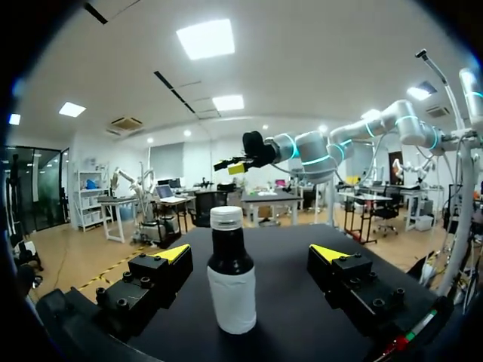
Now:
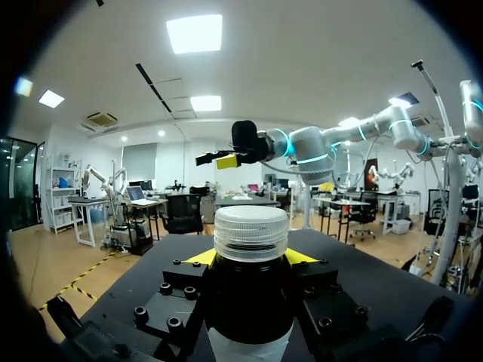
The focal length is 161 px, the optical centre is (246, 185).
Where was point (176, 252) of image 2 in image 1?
[200, 241]
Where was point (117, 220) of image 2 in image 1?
[146, 217]
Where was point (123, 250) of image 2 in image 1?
[152, 245]
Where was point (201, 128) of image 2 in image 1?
[226, 127]
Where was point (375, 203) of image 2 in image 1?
[399, 198]
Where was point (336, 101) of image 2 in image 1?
[356, 94]
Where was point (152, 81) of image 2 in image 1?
[173, 86]
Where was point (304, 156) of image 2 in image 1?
[307, 158]
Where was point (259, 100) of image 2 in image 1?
[279, 97]
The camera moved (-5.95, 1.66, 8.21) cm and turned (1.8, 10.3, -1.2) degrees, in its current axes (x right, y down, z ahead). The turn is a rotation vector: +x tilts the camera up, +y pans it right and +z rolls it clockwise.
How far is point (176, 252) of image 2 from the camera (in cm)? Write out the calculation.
In image 1: (200, 241)
Lens distortion: too large to triangulate
Depth by eye ≈ 45.7 cm
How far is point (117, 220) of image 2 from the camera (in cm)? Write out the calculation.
In image 1: (146, 217)
Lens distortion: too large to triangulate
Depth by eye ≈ 182.3 cm
